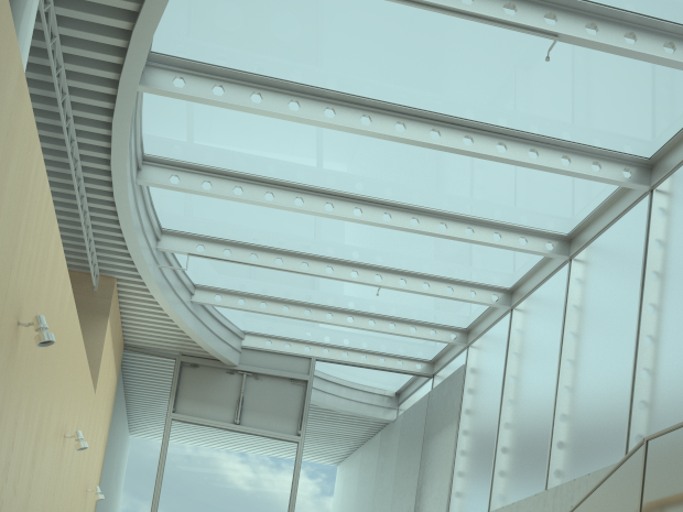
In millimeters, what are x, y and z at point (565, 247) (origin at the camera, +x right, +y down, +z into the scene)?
(2411, -96, 10459)

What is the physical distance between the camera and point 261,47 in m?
7.95

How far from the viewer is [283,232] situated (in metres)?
11.1

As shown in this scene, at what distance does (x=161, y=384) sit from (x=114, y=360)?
57.6 inches

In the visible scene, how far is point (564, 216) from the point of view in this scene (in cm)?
1003

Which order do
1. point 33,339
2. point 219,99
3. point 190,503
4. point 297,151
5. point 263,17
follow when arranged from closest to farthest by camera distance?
point 33,339 → point 263,17 → point 219,99 → point 297,151 → point 190,503

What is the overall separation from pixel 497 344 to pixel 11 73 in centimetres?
828

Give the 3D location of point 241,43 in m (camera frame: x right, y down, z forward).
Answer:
(-0.73, -1.50, 7.93)

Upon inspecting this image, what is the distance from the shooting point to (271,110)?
27.3ft

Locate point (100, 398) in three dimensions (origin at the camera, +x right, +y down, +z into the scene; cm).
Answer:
(-294, 170, 1166)

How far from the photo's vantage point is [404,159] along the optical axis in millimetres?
9302

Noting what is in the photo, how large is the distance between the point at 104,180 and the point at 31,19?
3.42m

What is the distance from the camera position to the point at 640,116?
825 centimetres

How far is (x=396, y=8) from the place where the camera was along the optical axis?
7.36 metres

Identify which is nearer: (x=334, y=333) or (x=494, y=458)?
(x=494, y=458)

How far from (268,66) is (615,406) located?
4038mm

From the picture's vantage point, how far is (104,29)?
7134 mm

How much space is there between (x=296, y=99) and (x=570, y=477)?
418 centimetres

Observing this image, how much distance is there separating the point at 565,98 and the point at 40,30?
393 centimetres

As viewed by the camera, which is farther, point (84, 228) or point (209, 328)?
point (209, 328)

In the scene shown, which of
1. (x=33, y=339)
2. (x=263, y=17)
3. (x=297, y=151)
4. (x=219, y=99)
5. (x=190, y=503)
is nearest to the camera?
(x=33, y=339)

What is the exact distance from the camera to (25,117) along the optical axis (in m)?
5.41

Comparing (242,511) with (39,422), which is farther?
(242,511)
